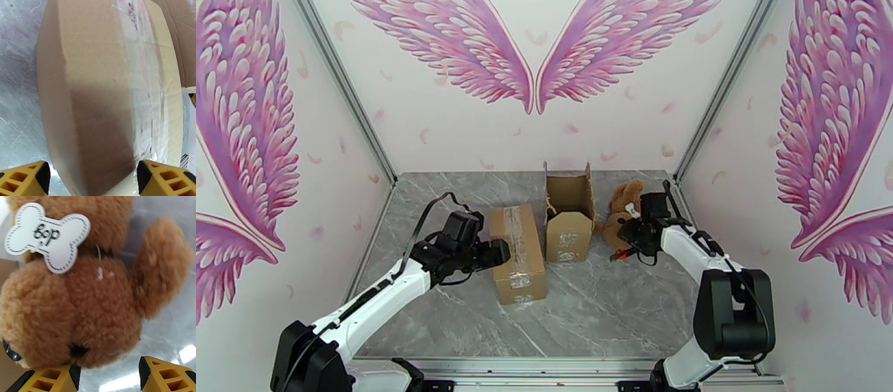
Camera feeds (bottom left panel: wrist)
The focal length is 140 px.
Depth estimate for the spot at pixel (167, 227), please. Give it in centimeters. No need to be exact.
~6 centimeters.
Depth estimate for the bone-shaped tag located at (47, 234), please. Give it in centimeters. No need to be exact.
~7 centimeters.
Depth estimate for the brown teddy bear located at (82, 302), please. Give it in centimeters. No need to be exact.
~7 centimeters.
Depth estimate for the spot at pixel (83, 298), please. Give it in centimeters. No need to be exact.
~7 centimeters.
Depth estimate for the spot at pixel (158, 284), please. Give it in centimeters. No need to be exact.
~7 centimeters.
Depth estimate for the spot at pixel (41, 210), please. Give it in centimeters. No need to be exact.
~6 centimeters.
